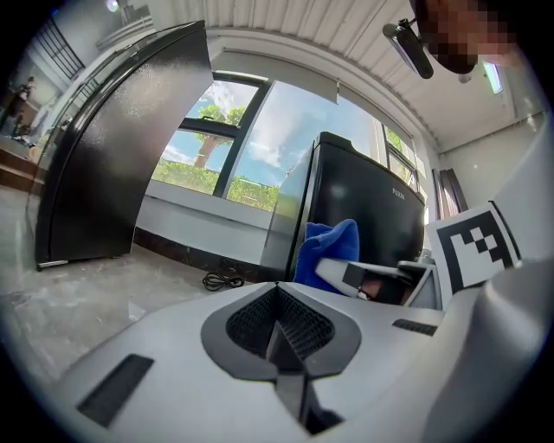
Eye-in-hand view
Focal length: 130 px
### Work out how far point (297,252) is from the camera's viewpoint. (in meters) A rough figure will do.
Around 0.21 meters

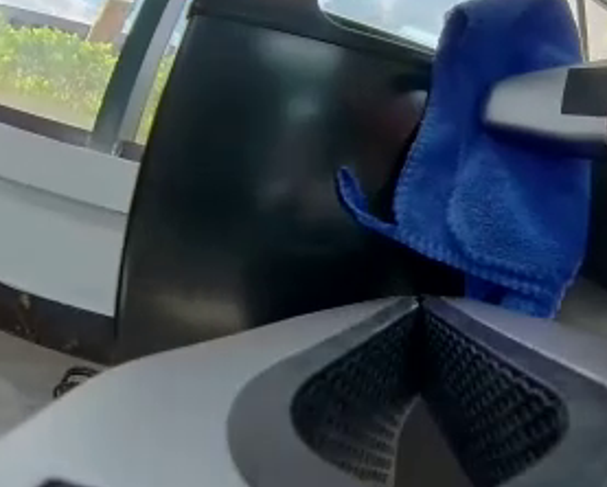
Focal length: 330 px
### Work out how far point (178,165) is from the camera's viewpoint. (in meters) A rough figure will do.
Around 0.15 meters

